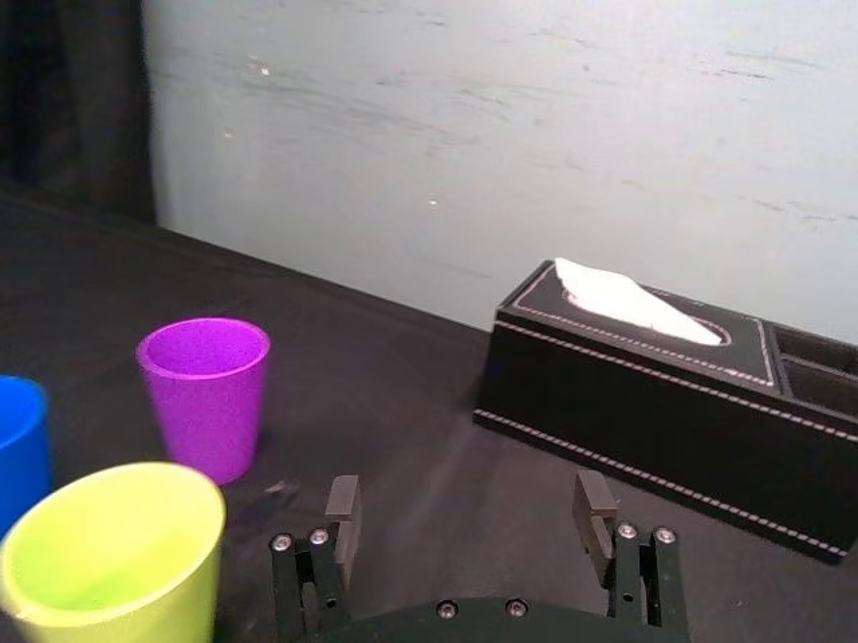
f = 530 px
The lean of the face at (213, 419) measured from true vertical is 7°.
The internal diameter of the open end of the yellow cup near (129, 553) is 6cm.
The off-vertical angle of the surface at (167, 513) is 10°.
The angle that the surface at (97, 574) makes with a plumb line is 14°.
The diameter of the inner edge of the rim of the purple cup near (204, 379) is 6cm.
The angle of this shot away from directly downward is 63°.
